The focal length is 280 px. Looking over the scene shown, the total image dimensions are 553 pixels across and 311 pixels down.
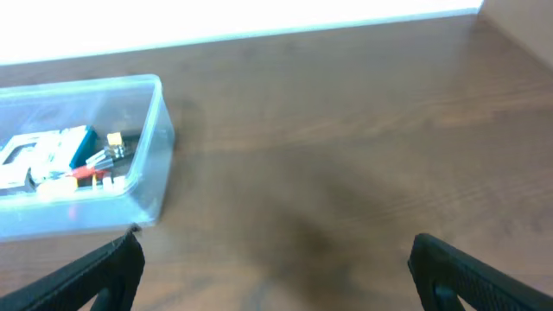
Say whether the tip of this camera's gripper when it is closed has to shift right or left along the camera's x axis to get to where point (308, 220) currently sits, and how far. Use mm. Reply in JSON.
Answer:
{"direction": "right", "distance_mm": 43}

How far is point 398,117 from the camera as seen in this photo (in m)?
0.446

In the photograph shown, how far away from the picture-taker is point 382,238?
32.4 cm

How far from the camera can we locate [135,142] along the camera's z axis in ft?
1.426

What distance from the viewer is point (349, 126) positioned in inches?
17.32

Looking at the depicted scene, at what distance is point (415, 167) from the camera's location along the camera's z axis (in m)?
0.384

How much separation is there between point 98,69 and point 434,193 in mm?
665

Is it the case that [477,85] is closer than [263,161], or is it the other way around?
[263,161]

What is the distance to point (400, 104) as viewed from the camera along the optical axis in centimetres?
46.6

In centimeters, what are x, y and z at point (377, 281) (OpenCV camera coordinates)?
(10.9, 13.5, 29.5)

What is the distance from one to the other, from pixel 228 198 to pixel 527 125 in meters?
0.456

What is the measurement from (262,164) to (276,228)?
10.0 cm

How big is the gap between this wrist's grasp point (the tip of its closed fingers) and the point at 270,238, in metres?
0.246

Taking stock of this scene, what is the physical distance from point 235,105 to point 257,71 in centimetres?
10.5

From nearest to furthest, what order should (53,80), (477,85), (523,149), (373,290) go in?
(373,290)
(523,149)
(477,85)
(53,80)

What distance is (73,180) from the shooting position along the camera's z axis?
0.361 m

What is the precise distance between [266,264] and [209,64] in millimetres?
424

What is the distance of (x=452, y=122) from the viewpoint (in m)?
0.433

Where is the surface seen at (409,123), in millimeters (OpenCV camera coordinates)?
(212, -47, 436)

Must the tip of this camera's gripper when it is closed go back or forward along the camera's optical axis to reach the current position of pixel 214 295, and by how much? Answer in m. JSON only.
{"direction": "forward", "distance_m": 0.201}

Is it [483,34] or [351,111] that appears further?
[483,34]

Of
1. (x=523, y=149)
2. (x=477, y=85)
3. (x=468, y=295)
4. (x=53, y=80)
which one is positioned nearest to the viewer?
(x=468, y=295)

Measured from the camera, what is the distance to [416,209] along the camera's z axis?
0.344 m

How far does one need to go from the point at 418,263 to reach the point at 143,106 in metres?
0.415

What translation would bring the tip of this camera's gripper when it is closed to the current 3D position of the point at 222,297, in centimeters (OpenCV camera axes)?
(-5.4, 11.7, 20.0)

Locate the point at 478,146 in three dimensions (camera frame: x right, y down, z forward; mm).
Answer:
(294, -11, 399)

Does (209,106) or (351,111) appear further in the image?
(209,106)
